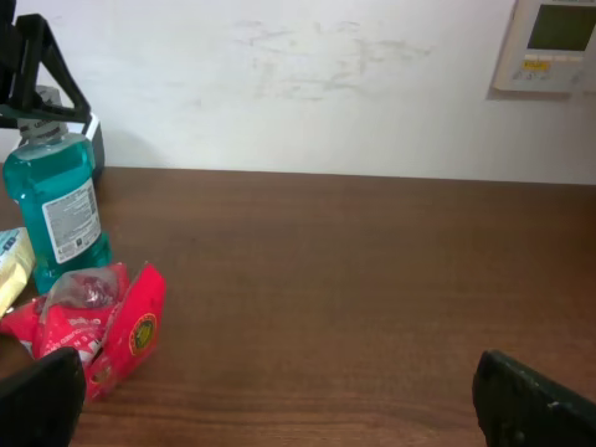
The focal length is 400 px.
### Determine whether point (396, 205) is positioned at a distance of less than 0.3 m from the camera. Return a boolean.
false

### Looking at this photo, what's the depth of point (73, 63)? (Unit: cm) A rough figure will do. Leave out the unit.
53

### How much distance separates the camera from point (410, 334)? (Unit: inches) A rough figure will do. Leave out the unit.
14

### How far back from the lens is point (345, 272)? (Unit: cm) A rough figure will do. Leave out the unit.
41

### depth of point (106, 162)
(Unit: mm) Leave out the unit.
601

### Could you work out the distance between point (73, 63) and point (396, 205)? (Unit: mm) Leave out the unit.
479

